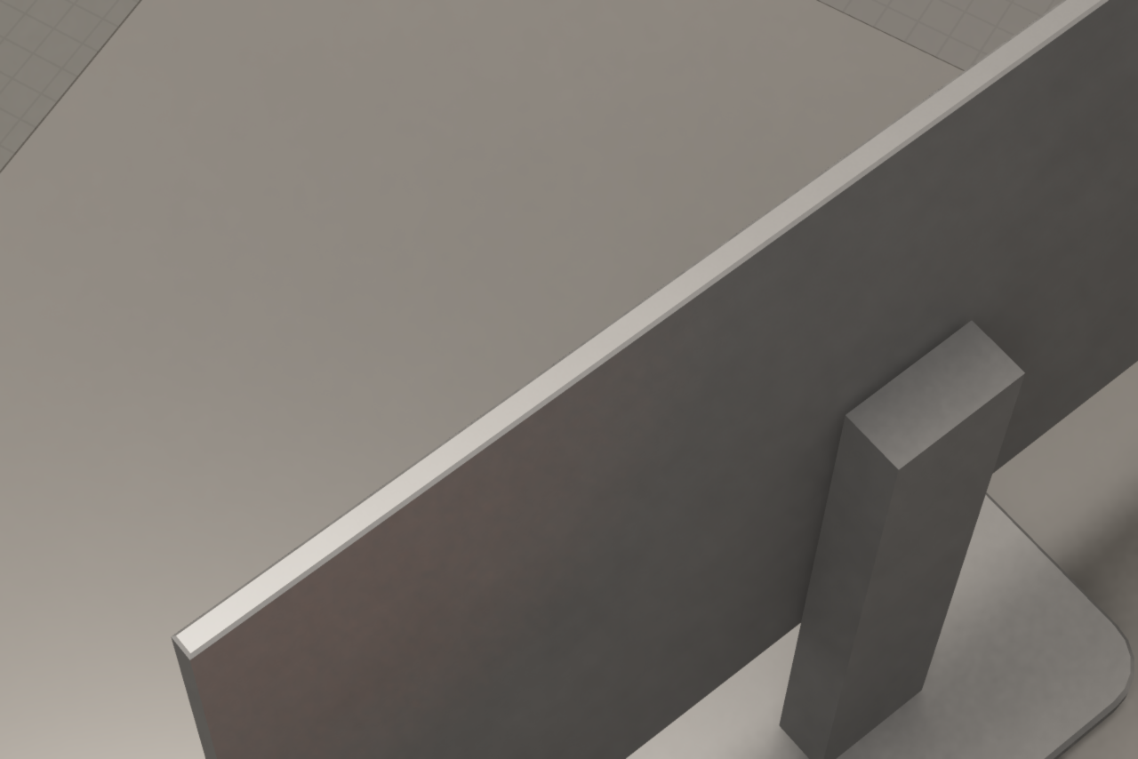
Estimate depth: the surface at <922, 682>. 44.6 in.
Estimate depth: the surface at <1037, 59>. 30.9 in.
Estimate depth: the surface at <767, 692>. 45.0 in.
